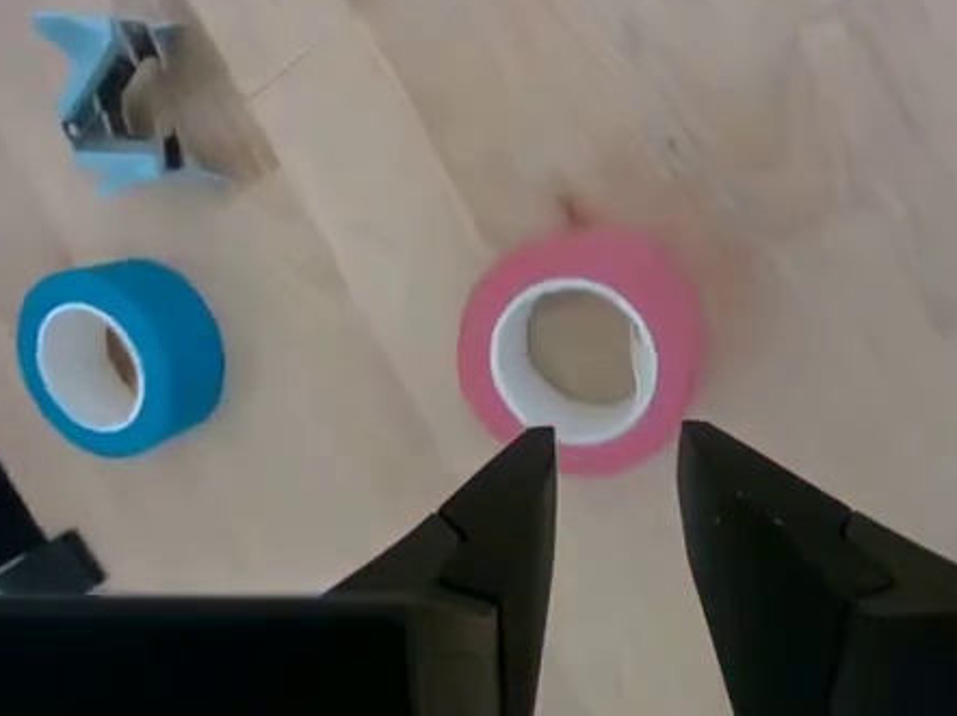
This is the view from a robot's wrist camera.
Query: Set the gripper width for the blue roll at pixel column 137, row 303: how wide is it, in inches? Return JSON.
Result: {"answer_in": 2.5}
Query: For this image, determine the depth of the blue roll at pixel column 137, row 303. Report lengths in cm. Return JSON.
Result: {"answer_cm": 21.0}
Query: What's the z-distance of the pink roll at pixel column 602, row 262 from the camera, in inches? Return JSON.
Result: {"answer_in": 6.5}
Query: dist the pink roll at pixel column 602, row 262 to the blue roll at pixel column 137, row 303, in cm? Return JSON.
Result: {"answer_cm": 14.4}
